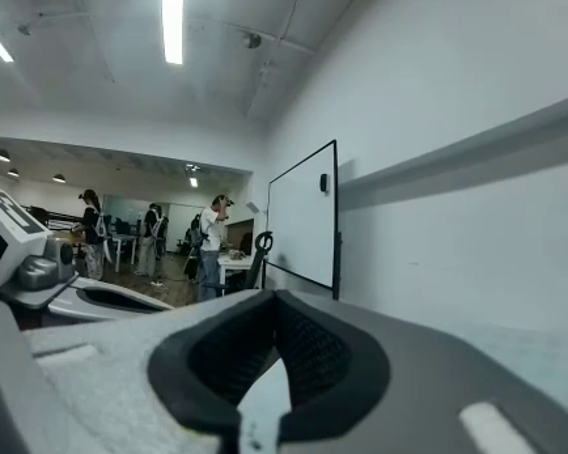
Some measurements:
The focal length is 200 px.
Which one's nearer, the spot at pixel (344, 73) or the spot at pixel (172, 148)?
Answer:
spot at pixel (344, 73)
If you measured from the camera, would the spot at pixel (109, 104) or the spot at pixel (296, 266) be closer?
Answer:
spot at pixel (296, 266)
The spot at pixel (259, 224) vs the spot at pixel (364, 84), which is nearer the lens?
Answer:
spot at pixel (364, 84)
How long would a straight line from the spot at pixel (364, 84) to the spot at pixel (344, 73) be, in meters? Digits only.
Answer:
0.32
What is the distance between the camera and the spot at pixel (164, 272), in meters? Digits only.
Answer:
4.45
The spot at pixel (109, 104) from the spot at pixel (259, 224), distance, in meters? Digits only.
Answer:
3.47
Work out how far the spot at pixel (296, 266) is from the spot at pixel (172, 148). (in meters) Digits only.
Answer:
2.69
